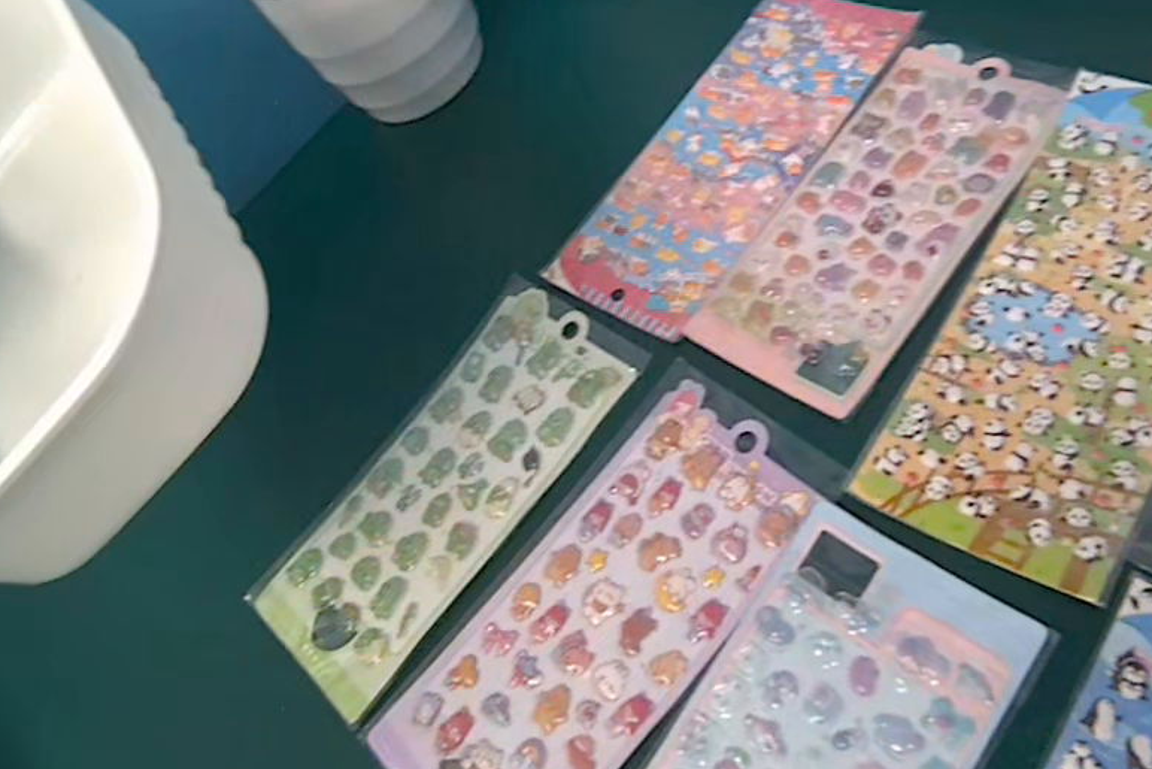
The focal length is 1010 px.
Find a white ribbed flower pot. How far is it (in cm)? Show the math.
Location: (384, 26)
Opposite edges: (281, 35), (476, 23)
Size in the image = √((476 - 281)² + (35 - 23)²) = 195 px
Actual size ≈ 11.7 cm
Distance = focal length × actual size / size in the image = 1010 × 11.7 / 195 = 60.6 cm
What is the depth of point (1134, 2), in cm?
48.8
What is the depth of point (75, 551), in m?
0.33
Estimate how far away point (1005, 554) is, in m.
0.37
